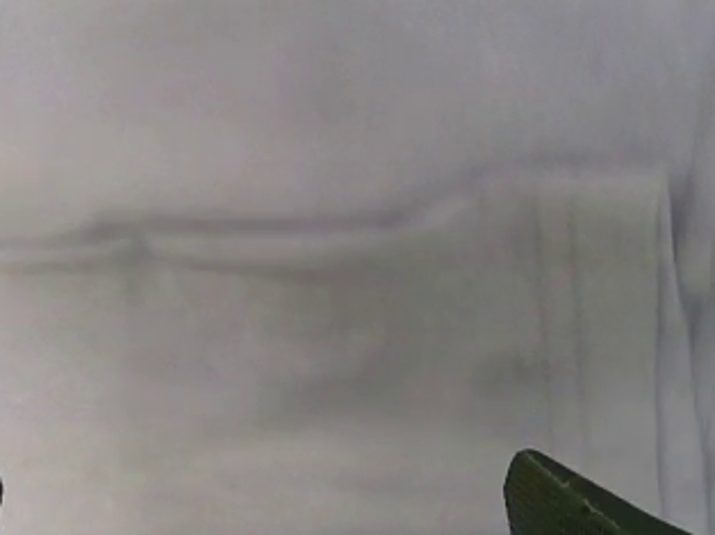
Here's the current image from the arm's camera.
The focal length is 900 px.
### what depth is the point at x=317, y=169 at
18.1 centimeters.

### Quick one: depth of the point at x=114, y=267?
19.1 centimeters.

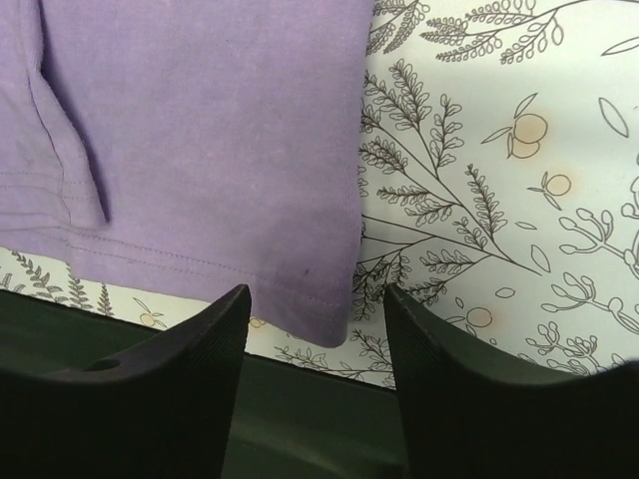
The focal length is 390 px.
### what depth is the point at x=494, y=334 at
14.9 centimeters.

### Quick one: depth of the point at x=509, y=367?
7.3 centimeters.

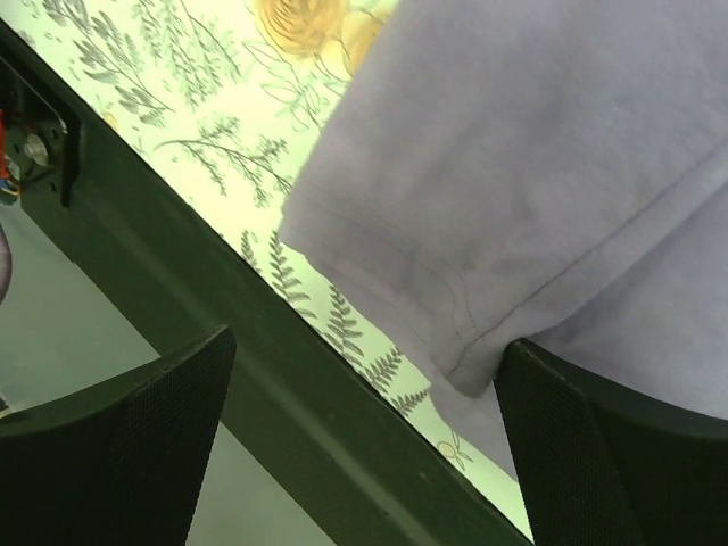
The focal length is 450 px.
### what depth is the point at x=645, y=408 at
8.0 centimeters.

### Quick one: depth of the point at x=576, y=324?
13.6 centimeters.

